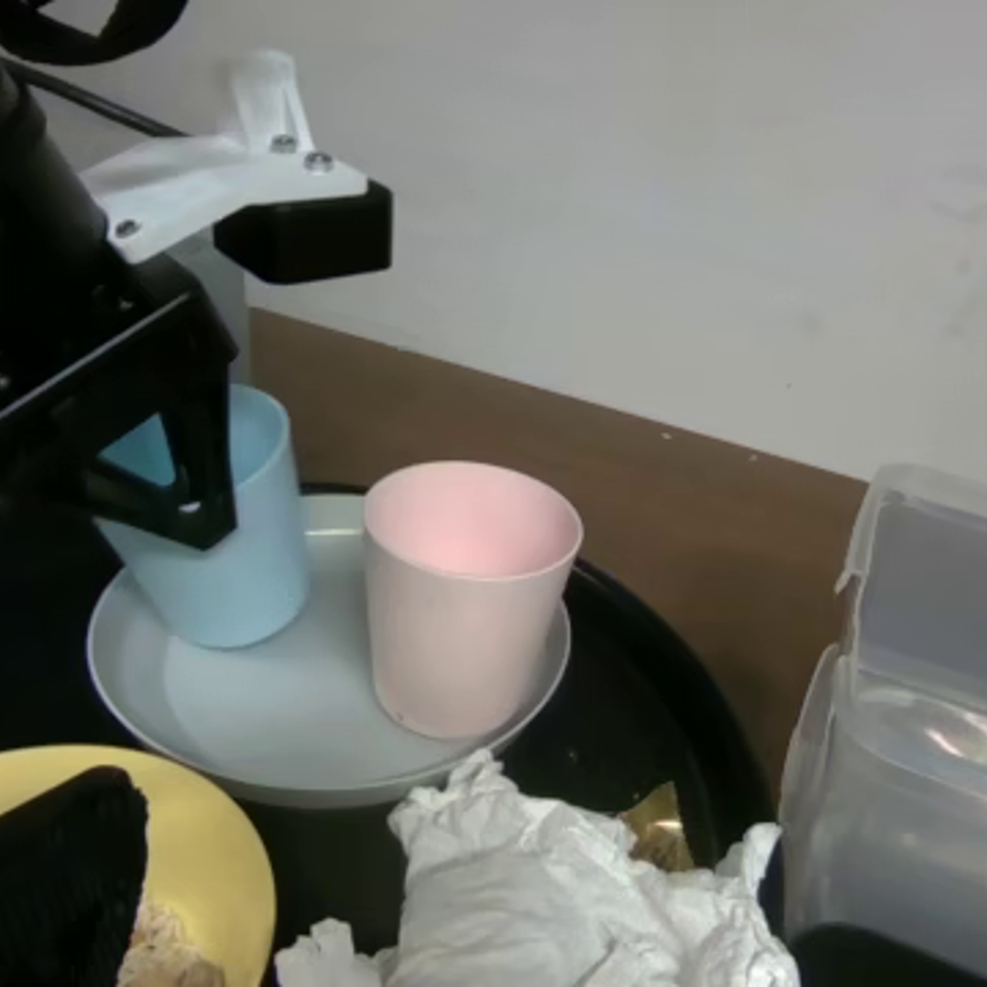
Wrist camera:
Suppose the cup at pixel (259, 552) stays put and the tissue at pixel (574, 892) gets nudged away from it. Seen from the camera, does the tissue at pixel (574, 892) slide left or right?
right
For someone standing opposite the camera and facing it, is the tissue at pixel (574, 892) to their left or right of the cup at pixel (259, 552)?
left
